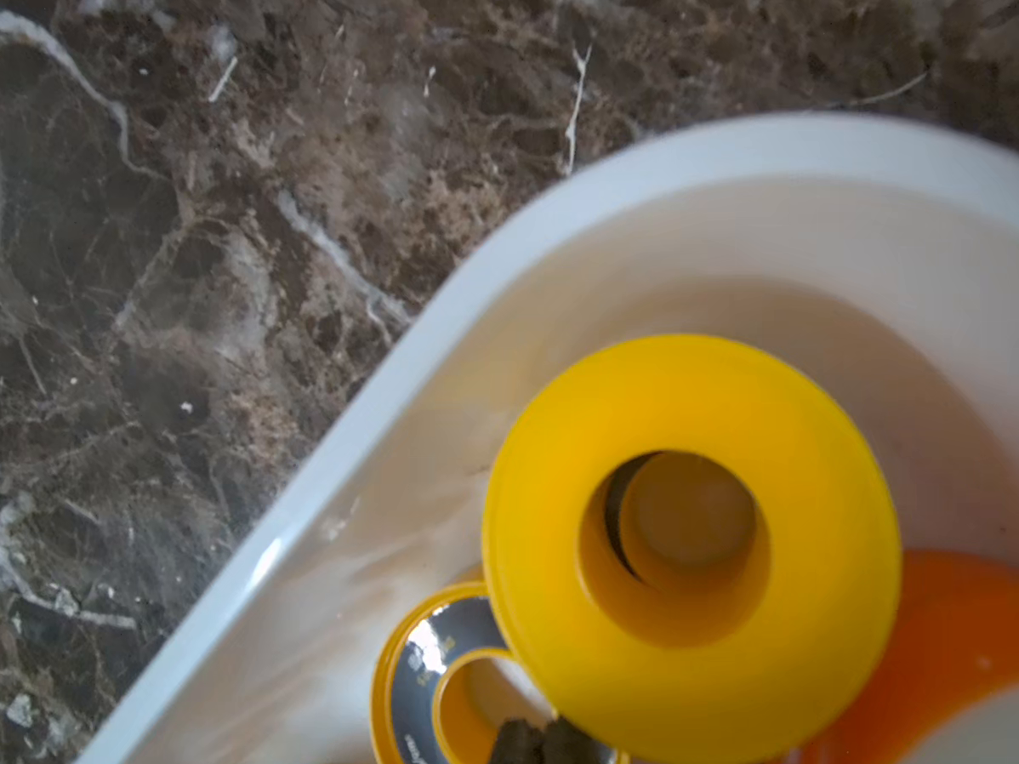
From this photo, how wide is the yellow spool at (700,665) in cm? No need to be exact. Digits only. 6
